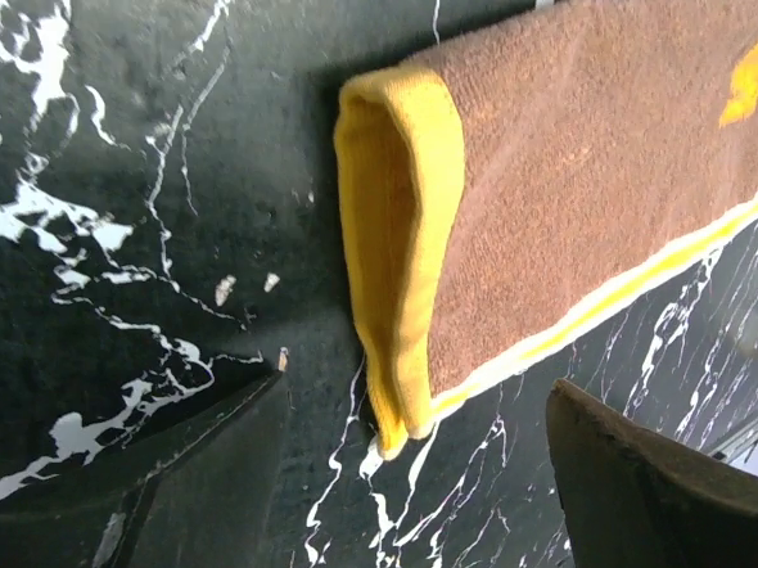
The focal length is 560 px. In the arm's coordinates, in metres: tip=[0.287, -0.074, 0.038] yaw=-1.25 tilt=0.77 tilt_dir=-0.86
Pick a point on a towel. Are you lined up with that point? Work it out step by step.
Towel: pixel (571, 147)
Going straight down, the gripper lands at: (376, 356)
Error right in the picture ~ 0.080 m
Error up in the picture ~ 0.043 m
Picture right, in the arm's axes = (cos(yaw), sin(yaw)) = (cos(-1.25), sin(-1.25)) = (0.315, -0.949)
Picture up, in the arm's axes = (-sin(yaw), cos(yaw)) = (0.949, 0.315)
Move = error right * picture right + error up * picture up = 0.080 * (0.315, -0.949) + 0.043 * (0.949, 0.315) = (0.066, -0.062) m
New position = tip + move = (0.287, -0.074) + (0.066, -0.062) = (0.353, -0.136) m
Distance to move = sqrt(0.066**2 + (-0.062)**2) = 0.091 m
Lined up (within 0.02 m)? 0.091 >= 0.02, so no
